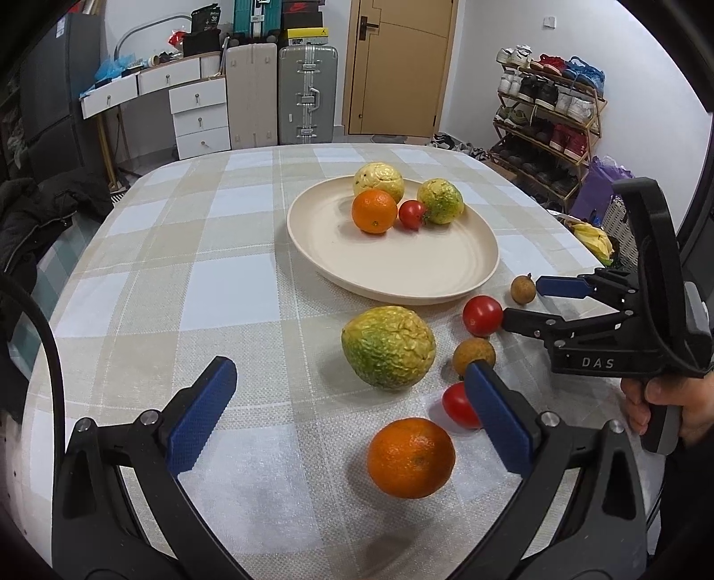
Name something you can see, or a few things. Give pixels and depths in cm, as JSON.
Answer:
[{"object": "shoe rack", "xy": [549, 107], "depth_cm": 93.2}, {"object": "table", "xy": [179, 277], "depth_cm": 20.2}, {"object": "bumpy green-yellow fruit", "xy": [387, 346], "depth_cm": 12.7}, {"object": "cream plate", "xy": [402, 268], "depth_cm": 22.8}]

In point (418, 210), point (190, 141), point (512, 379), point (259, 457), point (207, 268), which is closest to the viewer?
point (259, 457)

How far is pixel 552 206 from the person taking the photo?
1.212m

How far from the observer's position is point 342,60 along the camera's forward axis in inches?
62.42

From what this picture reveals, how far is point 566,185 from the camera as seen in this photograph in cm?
108.5

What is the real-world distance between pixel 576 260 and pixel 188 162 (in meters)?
0.638

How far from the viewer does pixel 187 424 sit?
64 millimetres

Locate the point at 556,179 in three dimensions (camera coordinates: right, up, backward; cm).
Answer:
(115.3, 55.8, -113.3)

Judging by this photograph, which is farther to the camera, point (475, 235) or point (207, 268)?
point (475, 235)

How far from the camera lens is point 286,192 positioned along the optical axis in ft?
1.044

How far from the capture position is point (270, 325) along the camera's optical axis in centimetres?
18.0

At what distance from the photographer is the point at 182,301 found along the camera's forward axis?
185 mm

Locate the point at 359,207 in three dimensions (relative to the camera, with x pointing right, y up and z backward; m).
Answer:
(0.009, 0.063, -0.236)

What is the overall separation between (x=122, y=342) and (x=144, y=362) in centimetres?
3.3

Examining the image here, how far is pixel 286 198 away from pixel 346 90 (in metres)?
2.020

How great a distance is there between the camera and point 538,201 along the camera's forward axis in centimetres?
127.3

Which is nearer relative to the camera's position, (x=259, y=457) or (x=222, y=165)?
(x=259, y=457)

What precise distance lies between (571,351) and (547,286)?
12.2 centimetres
